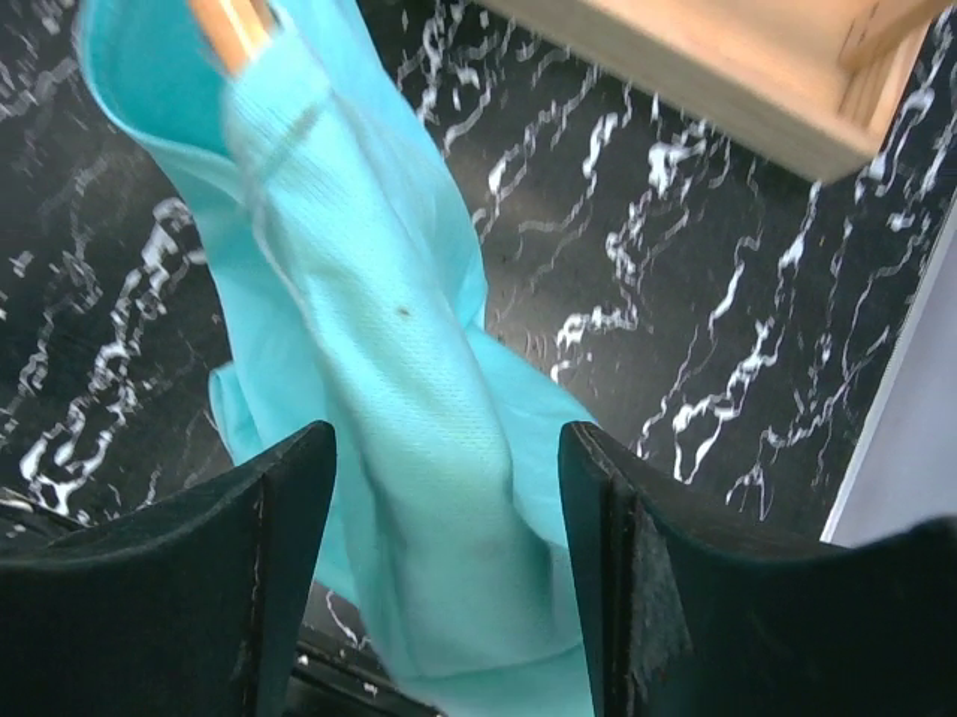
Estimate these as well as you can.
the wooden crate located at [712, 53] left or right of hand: right
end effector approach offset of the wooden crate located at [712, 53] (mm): 341
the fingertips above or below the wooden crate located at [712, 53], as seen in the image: below
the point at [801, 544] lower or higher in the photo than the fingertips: lower
